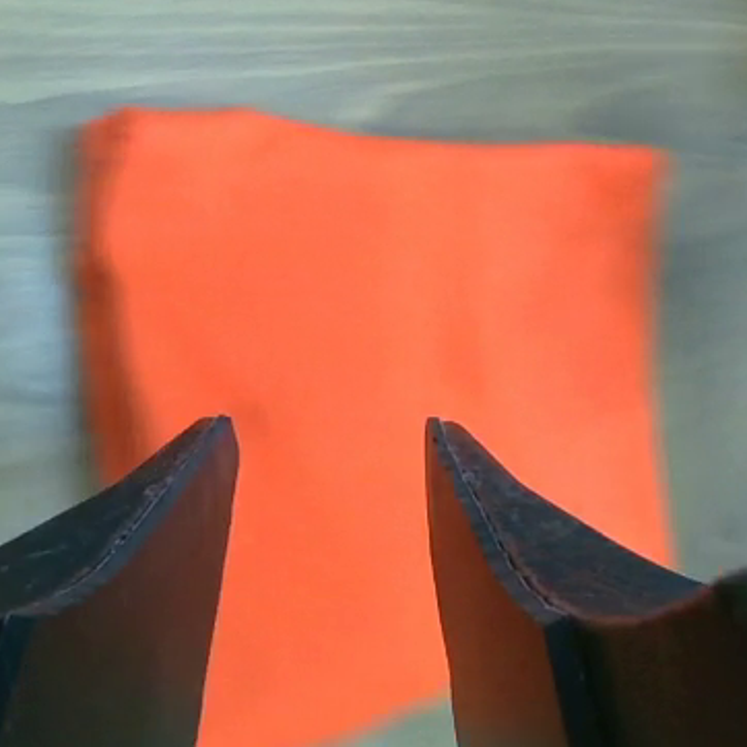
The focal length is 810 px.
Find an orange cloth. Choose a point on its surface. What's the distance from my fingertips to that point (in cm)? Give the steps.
Where the fingertips would meet: pixel (328, 434), depth ≈ 14.9 cm
Orange cloth: pixel (325, 287), depth ≈ 26.6 cm
Forward = object depth - fingertip depth = 26.6 - 14.9 = 11.7 cm
Right of the fingertips ≈ -0.6 cm
Down from the fingertips ≈ -3.5 cm
Distance = √(forward² + right² + down²) = √(11.7² + (-0.6)² + (-3.5)²) = 12.2 cm
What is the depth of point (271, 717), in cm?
24.2
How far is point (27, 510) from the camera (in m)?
0.223
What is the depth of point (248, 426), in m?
0.251
